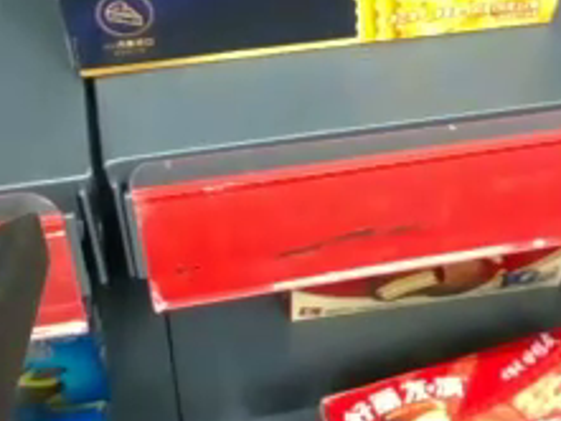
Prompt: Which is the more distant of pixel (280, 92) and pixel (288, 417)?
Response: pixel (288, 417)

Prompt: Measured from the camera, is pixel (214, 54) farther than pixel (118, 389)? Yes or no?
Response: no

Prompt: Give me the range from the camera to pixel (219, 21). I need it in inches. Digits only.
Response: 9.2

